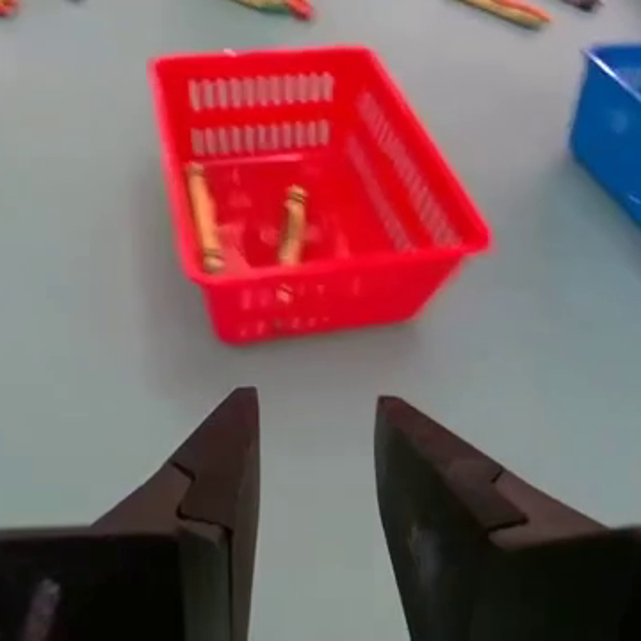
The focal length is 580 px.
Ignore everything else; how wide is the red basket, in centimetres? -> 11.4 centimeters
